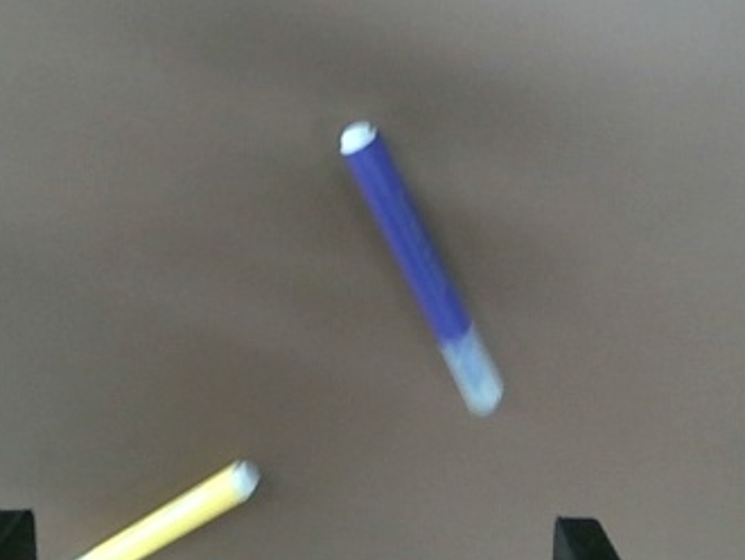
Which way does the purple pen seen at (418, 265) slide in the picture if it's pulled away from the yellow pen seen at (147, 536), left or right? Right.
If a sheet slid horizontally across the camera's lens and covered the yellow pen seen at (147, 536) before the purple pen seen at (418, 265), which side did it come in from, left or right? Left.
